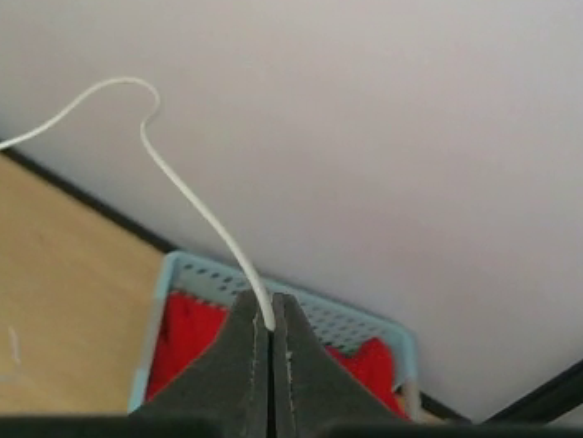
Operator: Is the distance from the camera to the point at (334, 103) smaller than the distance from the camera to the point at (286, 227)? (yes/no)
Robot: yes
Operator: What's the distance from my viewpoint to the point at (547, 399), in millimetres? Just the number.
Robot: 745
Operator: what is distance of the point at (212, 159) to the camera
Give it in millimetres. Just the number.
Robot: 709
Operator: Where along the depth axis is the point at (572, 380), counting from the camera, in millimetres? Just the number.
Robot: 717
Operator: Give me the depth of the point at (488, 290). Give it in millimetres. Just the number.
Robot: 701
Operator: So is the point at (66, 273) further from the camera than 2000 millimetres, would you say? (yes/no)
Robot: no
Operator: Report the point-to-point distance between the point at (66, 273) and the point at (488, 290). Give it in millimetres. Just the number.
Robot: 454
